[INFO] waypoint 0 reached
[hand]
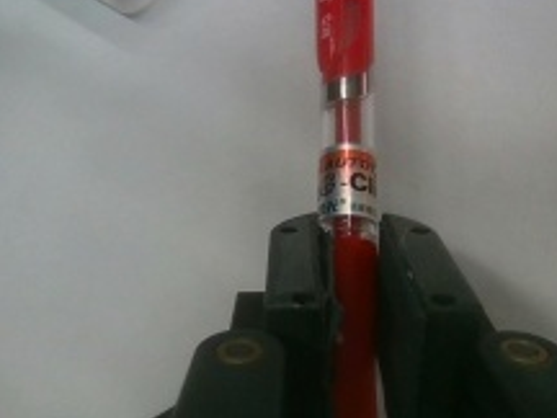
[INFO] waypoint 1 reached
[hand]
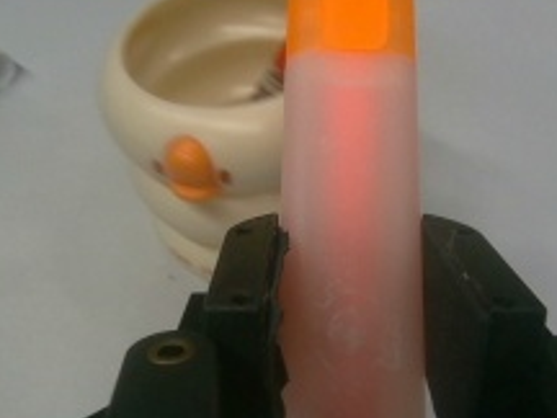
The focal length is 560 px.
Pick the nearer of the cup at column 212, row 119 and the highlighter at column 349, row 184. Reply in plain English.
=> Going with the highlighter.
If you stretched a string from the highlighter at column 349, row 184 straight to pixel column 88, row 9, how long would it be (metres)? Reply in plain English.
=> 0.374 metres or so.
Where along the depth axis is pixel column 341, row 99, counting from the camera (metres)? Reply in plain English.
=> About 0.087 metres from the camera.
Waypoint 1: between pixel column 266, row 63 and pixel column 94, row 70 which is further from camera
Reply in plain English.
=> pixel column 94, row 70
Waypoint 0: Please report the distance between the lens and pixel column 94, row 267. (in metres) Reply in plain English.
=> Estimated at 0.145 metres.
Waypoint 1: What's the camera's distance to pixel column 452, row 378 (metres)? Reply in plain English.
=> The camera is 0.078 metres from pixel column 452, row 378.
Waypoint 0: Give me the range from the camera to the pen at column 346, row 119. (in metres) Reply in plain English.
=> The pen at column 346, row 119 sits about 0.097 metres away.
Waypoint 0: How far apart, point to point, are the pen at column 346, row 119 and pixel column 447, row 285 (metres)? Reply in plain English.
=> Straight line: 0.035 metres.
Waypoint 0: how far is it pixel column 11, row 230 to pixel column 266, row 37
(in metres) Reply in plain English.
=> roughly 0.089 metres
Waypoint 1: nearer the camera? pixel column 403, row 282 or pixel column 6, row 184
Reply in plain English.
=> It looks like pixel column 403, row 282 is nearer.
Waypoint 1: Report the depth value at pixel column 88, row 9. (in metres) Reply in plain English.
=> 0.401 metres, roughly.
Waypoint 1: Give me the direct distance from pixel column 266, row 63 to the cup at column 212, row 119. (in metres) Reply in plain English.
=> 0.085 metres
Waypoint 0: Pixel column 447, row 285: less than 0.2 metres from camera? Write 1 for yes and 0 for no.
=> 1
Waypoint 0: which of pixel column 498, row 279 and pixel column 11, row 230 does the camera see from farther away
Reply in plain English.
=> Pixel column 11, row 230.
